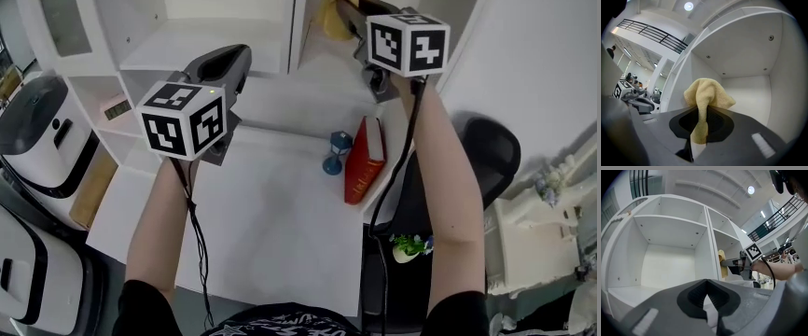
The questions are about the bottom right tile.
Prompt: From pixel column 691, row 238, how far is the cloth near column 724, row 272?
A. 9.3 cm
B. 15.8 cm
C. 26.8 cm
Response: C.

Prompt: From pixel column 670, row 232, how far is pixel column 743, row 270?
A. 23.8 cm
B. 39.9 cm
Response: B.

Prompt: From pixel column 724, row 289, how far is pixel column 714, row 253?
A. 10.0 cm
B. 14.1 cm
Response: B.

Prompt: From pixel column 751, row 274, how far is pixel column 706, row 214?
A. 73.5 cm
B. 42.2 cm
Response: B.

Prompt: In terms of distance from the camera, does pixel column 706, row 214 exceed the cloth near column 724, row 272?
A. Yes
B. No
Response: A.

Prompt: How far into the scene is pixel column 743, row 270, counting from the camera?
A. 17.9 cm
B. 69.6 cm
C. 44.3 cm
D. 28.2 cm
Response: A.

